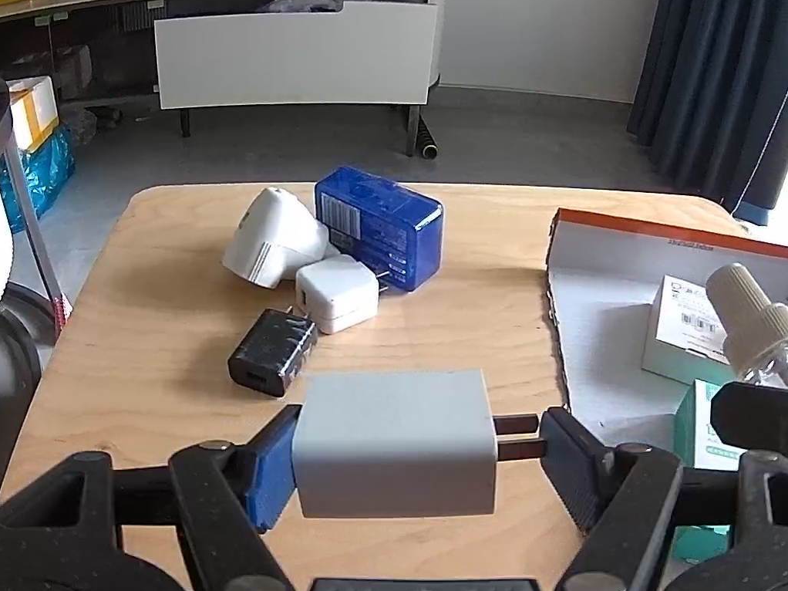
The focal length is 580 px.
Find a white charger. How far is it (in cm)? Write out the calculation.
Position in the image: (396, 450)
Edge pixels: (292, 446), (539, 442)
Size in pixels = √((539 - 292)² + (446 - 442)²) = 247 px
Actual size ≈ 5.7 cm
Distance = focal length × actual size / size in pixels = 580 × 5.7 / 247 = 13.4 cm
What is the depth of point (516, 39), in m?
1.579
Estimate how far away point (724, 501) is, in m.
0.083
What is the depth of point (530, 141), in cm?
155.9
